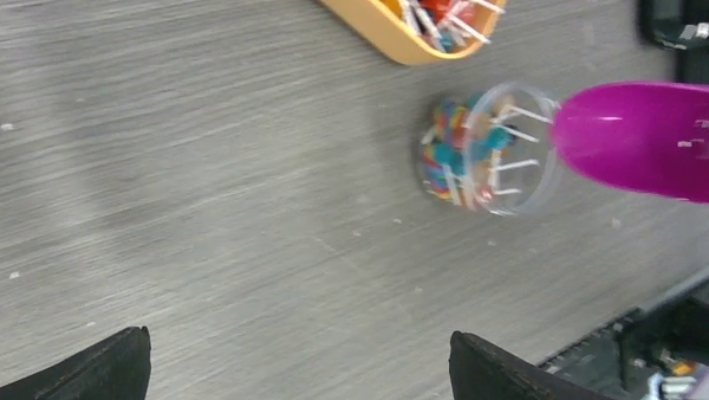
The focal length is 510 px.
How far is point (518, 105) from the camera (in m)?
0.341
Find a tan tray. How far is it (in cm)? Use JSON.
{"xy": [360, 11], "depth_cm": 28.8}
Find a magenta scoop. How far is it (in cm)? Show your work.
Position in the image: (695, 142)
Edges: (677, 197), (685, 84)
Apparent size = √((685 − 677)² + (197 − 84)²) = 113 px
Actual size ≈ 6.0 cm
Depth = focal length × actual size / apparent size = 510 × 6.0 / 113 = 27.1 cm
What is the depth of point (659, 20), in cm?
42.2
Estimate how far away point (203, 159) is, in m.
0.292
